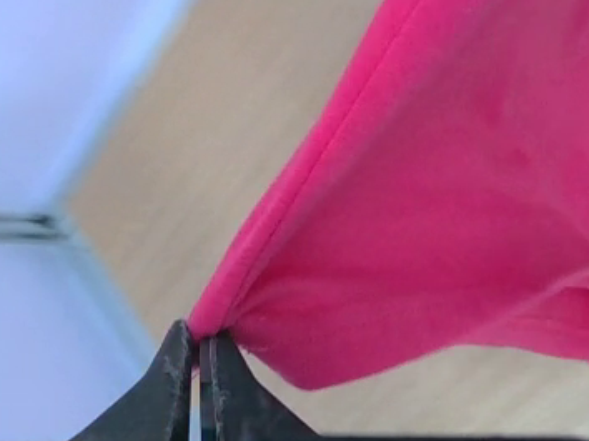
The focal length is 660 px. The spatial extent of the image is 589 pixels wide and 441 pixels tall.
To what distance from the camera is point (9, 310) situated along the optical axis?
700mm

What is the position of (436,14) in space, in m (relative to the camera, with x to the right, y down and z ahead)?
(0.035, -0.051, 0.170)

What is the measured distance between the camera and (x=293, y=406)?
600 mm

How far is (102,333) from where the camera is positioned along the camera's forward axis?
2.484 feet

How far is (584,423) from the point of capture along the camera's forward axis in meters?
0.482

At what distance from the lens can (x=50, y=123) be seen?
29.07 inches

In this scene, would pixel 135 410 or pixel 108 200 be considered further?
pixel 108 200

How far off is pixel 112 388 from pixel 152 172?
0.823 ft

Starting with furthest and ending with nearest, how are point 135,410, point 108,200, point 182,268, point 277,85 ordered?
point 108,200 > point 182,268 > point 277,85 > point 135,410

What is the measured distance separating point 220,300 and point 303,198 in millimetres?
27

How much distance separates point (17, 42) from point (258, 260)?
0.588m

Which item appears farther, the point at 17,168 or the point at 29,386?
the point at 17,168

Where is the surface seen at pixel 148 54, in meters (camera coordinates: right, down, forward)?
(-0.157, -0.179, 0.697)

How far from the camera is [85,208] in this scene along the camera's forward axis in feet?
2.447

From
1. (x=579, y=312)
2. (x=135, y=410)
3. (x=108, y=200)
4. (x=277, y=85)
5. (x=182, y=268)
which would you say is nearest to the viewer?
(x=135, y=410)

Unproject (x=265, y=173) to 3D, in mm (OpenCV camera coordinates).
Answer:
(-29, -44, 620)

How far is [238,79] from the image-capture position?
0.637m

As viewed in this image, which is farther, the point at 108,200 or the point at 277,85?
the point at 108,200

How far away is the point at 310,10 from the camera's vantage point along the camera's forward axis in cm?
59.9

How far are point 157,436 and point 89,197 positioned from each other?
2.302 ft

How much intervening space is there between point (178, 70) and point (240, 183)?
14.4cm

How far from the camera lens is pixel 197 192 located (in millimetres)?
661

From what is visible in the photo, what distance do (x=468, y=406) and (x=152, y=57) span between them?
1.523 feet
